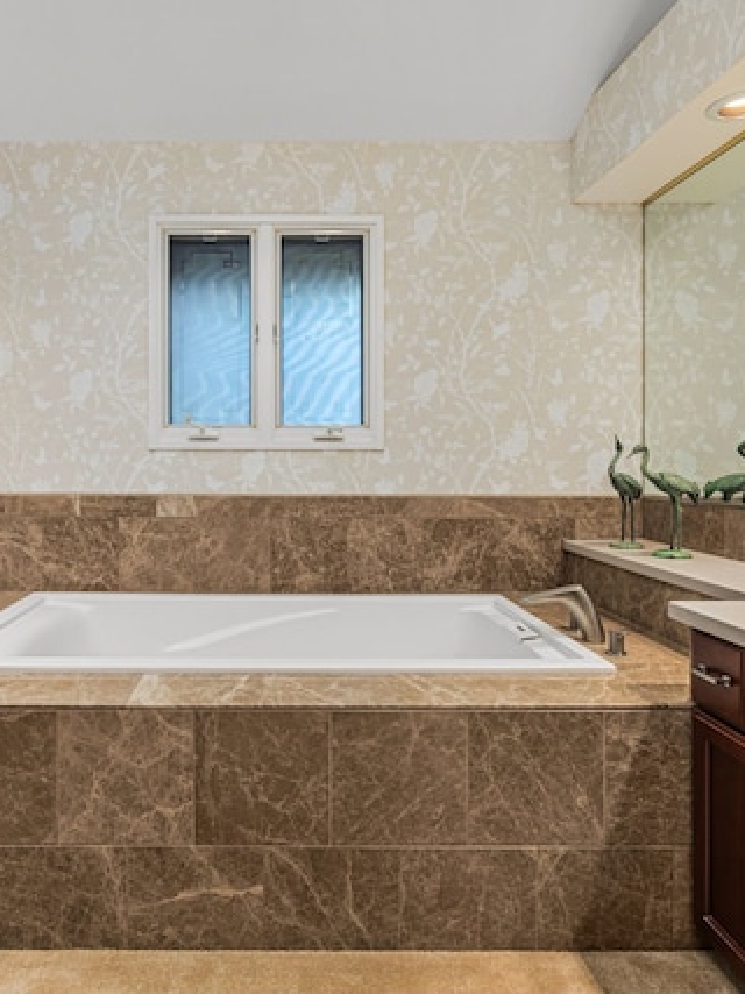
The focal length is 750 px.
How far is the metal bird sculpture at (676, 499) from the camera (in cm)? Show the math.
Edge pixels: (643, 445), (673, 558)
True size ~ 38.1 cm
Size in the image = sqrt((673 - 643)**2 + (558 - 445)**2) = 117 px
Depth = focal length * true size / size in the image = 750 * 38.1 / 117 = 244.2 cm
